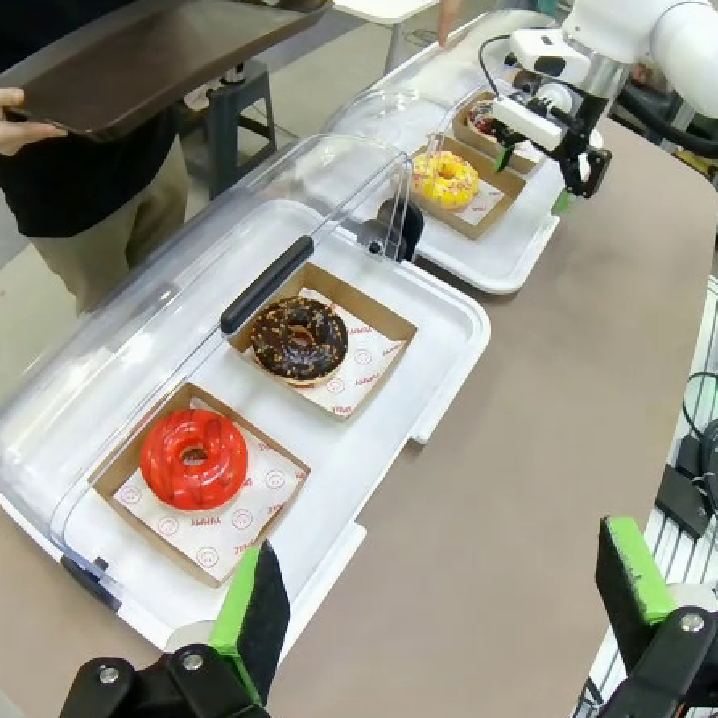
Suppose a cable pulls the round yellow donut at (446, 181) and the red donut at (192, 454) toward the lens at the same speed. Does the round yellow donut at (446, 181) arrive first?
no
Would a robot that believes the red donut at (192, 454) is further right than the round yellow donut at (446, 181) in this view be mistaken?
yes
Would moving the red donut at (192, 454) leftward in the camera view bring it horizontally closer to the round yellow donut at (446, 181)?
no
